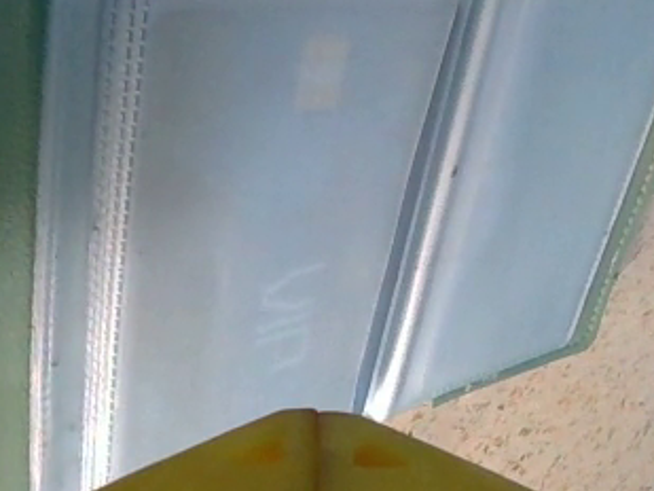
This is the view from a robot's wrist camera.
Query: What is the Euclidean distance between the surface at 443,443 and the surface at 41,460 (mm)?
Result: About 116mm.
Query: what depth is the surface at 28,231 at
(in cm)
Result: About 10.4cm.
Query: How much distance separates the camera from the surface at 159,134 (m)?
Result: About 0.104m.
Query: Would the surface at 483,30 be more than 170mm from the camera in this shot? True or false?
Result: False.
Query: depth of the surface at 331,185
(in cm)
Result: About 12.8cm.
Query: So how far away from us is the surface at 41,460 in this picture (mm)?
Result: About 127mm.
